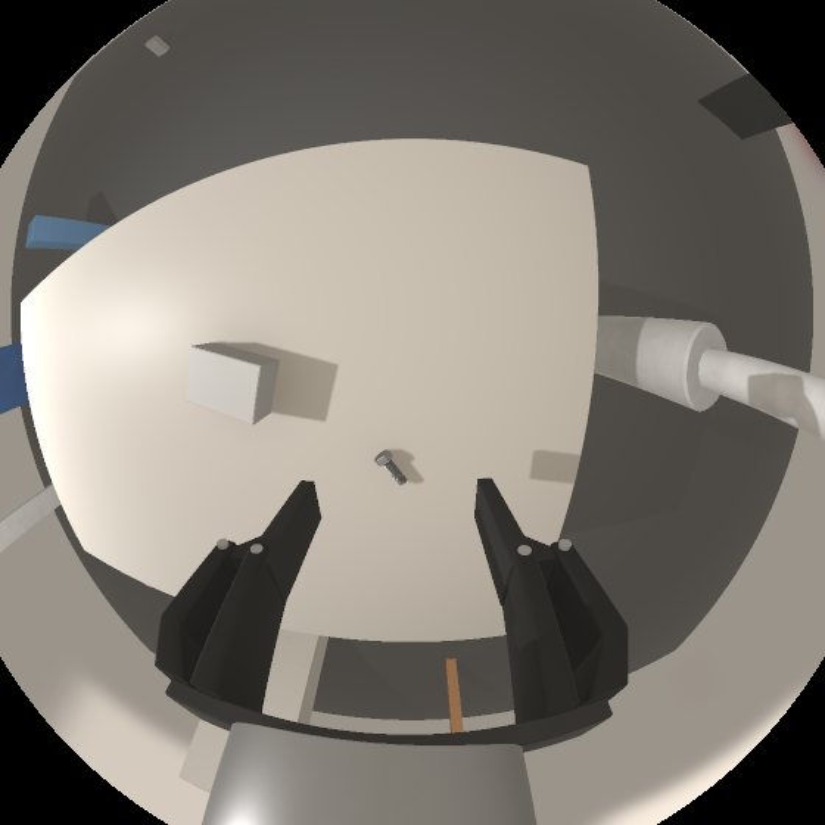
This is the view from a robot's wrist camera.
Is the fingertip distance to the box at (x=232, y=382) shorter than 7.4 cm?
no
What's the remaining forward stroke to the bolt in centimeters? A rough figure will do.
About 8 cm.
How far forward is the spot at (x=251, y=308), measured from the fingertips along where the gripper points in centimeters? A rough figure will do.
About 9 cm along the axis.
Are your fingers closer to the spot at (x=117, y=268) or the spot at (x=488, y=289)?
closer: the spot at (x=488, y=289)
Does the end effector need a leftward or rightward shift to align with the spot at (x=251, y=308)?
Left, as far as I can tell.
